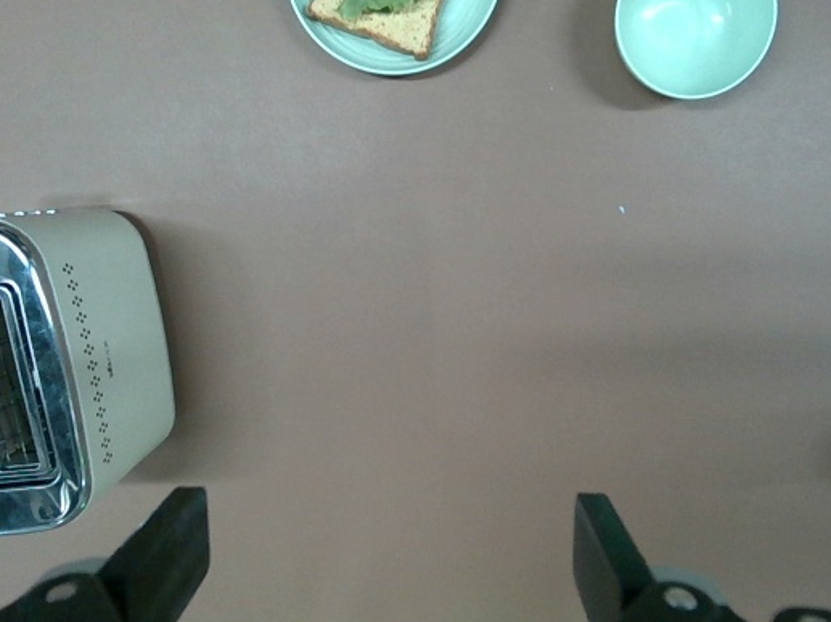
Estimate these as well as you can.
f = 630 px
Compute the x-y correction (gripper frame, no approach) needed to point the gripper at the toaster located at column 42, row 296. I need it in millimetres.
left by 277 mm, up by 33 mm
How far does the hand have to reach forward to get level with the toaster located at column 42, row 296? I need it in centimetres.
about 29.6 cm
